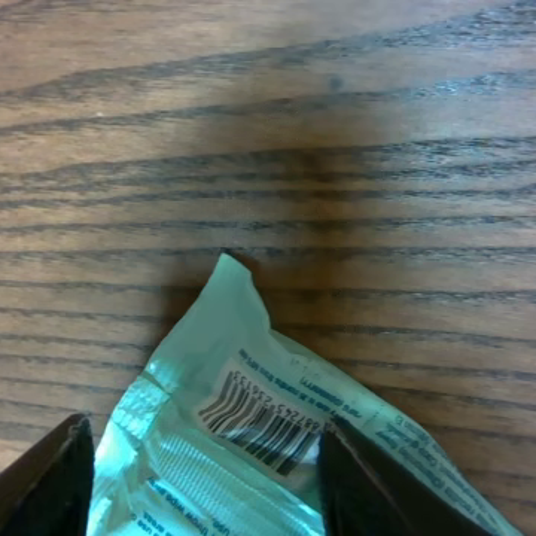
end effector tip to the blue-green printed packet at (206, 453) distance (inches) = 0.4
